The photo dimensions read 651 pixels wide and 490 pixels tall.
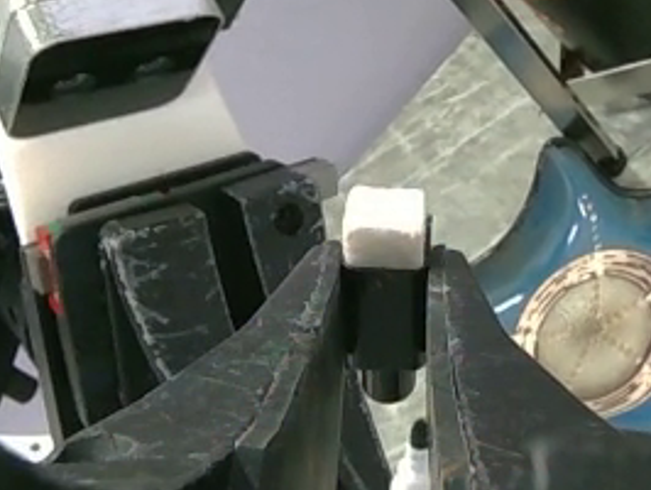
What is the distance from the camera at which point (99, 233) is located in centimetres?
21.2

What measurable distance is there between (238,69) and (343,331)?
62.0cm

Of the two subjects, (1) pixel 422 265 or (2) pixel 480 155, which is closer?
(1) pixel 422 265

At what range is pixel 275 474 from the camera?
7.6 cm

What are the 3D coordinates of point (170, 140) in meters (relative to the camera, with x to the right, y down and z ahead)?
(-0.037, -0.025, 0.234)

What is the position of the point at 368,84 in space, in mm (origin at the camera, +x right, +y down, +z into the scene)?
(35, -130, 773)

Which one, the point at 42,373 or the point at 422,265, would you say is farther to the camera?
the point at 42,373

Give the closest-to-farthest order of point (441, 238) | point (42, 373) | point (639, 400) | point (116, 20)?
point (116, 20) < point (42, 373) < point (639, 400) < point (441, 238)

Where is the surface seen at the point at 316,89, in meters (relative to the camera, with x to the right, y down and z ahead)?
(-0.006, -0.124, 0.759)

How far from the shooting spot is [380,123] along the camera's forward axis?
796mm

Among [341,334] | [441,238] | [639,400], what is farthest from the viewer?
[441,238]

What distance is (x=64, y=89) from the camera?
0.661ft

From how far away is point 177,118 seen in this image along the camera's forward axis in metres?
0.234

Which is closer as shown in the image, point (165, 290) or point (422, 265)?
point (422, 265)

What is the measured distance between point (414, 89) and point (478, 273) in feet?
0.883

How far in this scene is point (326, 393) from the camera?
0.109m

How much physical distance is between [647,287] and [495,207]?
147 millimetres

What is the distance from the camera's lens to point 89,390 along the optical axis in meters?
0.222

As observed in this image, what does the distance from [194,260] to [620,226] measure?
374 millimetres

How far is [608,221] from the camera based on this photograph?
54.0 cm

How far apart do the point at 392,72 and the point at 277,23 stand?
0.355 ft

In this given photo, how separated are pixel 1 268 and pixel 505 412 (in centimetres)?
23.6

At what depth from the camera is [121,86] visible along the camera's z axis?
21.2 cm
